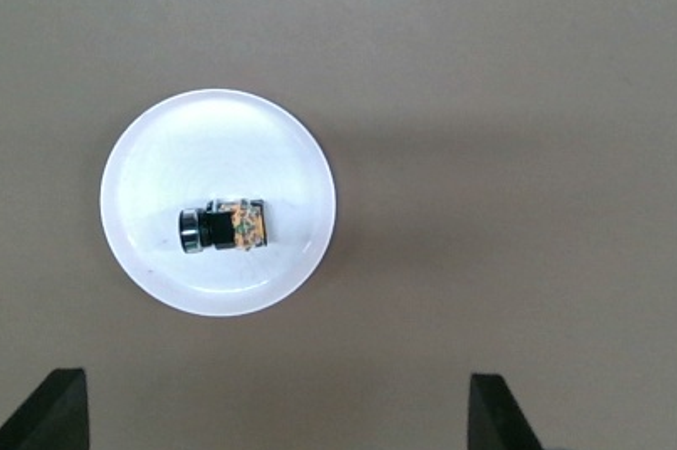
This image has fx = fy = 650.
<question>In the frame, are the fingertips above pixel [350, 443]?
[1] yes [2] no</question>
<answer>[1] yes</answer>
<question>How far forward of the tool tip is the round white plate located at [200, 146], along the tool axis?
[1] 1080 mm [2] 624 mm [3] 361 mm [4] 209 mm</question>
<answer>[3] 361 mm</answer>
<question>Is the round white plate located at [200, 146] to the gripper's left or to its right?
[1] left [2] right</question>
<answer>[1] left</answer>
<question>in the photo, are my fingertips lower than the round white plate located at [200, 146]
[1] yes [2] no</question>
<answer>[1] yes</answer>
